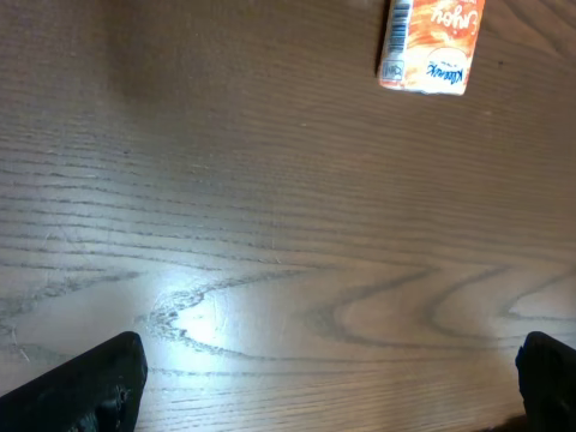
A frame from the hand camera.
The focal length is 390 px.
In gripper coordinates, the vertical delta from the gripper's pointing axis to the orange box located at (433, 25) is 7.3 cm up.
Moving straight along its axis, the tool tip reaches the level of the orange box after 17.5 cm.
Lining my fingers up with the orange box takes a sideways move of 6.1 cm to the right.
